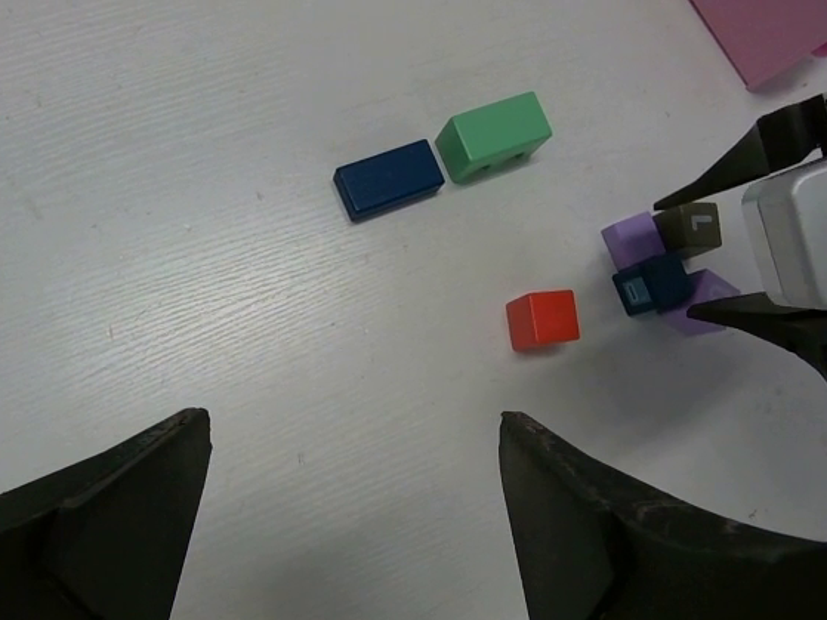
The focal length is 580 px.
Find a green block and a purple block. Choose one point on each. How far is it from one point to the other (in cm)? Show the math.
Green block: pixel (496, 133), depth ≈ 33.8 cm
Purple block: pixel (635, 240), depth ≈ 36.8 cm
Offset in the image plane ≈ 11.0 cm
Depth offset = 36.8 − 33.8 = 3.0 cm
Total distance = √(offset in the image plane² + depth offset²) = √(11.0² + 3.0²) = 11.4 cm
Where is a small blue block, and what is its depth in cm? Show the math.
Location: (380, 182)
Edges: (342, 196), (435, 162)
Size in pixels = √((435 − 342)² + (196 − 162)²) = 99 px
True size ≈ 6.0 cm
Distance from the camera = focal length × true size / size in pixels = 580 × 6.0 / 99 = 35.2 cm
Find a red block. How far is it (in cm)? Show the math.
Location: (542, 318)
Edges: (510, 325), (576, 315)
Size in pixels = √((576 − 510)² + (325 − 315)²) = 67 px
True size ≈ 3.8 cm
Distance from the camera = focal length × true size / size in pixels = 580 × 3.8 / 67 = 32.9 cm
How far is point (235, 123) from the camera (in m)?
0.335
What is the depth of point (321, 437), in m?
0.326
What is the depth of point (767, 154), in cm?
21.7
